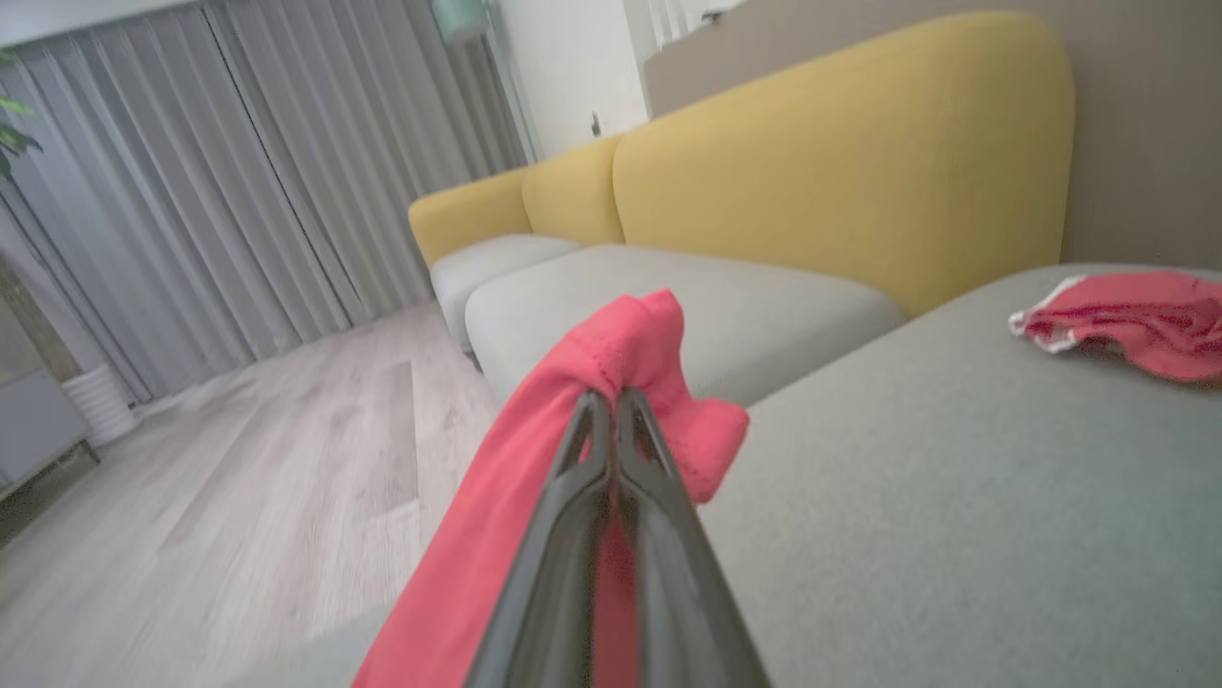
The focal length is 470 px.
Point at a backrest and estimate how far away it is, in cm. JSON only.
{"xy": [867, 170], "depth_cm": 70.0}
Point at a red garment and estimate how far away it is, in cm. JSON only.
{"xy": [608, 361], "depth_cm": 10.3}
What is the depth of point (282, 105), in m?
2.763
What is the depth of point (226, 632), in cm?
86.7
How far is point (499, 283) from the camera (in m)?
1.340
